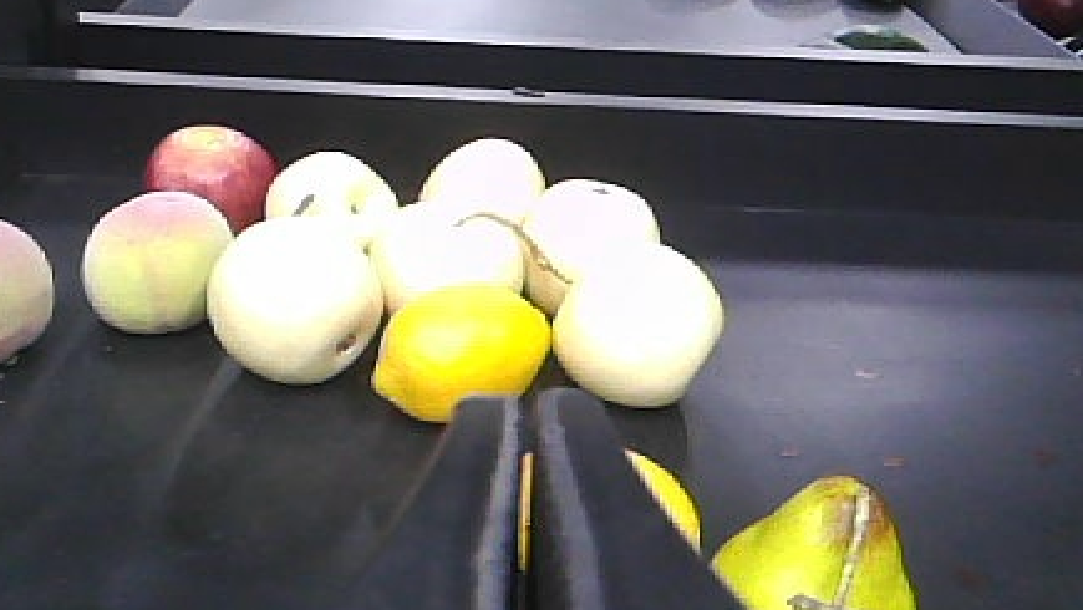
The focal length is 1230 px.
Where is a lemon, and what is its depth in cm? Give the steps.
Position in the image: (466, 339)
Endpoints: (373, 380), (543, 317)
Apparent size = sqrt((543 - 373)^2 + (380 - 317)^2) = 181 px
Physical size: about 8.8 cm
Depth = focal length * physical size / apparent size = 1230 * 8.8 / 181 = 59.8 cm
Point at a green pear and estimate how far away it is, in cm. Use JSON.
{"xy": [827, 546], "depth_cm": 41.7}
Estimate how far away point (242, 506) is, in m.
0.540
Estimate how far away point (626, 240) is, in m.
0.664
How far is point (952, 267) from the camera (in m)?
0.777
